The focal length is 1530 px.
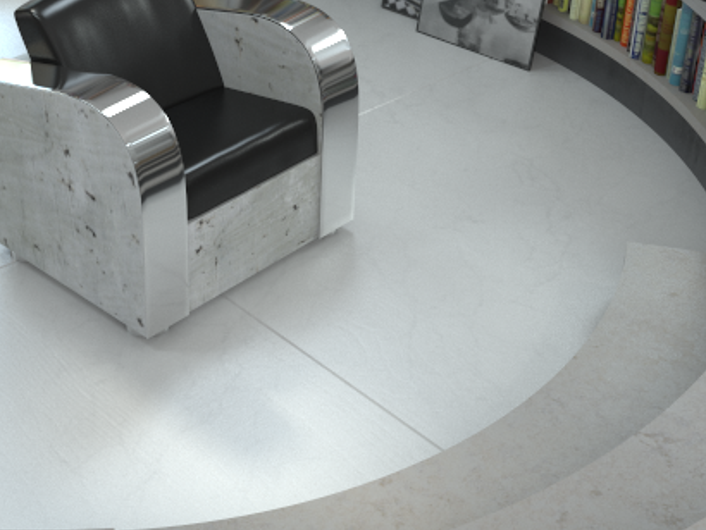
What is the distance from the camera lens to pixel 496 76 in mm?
5354

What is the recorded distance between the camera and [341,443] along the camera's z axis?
3727 millimetres

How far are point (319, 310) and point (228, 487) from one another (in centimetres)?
74

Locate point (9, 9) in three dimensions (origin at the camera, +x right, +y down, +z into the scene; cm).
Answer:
(-128, -96, 564)

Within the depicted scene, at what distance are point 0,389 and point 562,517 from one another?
1.53 meters

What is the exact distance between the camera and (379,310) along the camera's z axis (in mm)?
4182

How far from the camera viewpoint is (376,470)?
144 inches

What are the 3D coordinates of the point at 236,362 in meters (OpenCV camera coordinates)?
(-0.30, 0.25, 3.97)

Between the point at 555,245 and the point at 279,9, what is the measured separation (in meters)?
1.06

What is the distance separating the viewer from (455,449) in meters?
3.47

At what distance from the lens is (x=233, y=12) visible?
425 cm

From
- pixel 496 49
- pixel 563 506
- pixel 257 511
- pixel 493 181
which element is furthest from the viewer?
pixel 496 49

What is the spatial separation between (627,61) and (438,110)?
0.65 metres

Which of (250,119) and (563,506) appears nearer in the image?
(563,506)

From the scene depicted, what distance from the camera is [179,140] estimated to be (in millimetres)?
4069

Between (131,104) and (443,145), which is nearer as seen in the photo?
(131,104)

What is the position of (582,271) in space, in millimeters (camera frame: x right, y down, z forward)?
(654, 16, 4385)

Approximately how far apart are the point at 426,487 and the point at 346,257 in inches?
45.8

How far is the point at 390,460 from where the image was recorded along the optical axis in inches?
145

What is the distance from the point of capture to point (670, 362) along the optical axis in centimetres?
377

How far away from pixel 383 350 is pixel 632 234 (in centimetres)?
96

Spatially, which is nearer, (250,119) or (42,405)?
(42,405)

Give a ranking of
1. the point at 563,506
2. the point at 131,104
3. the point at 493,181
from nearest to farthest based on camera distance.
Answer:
the point at 563,506
the point at 131,104
the point at 493,181
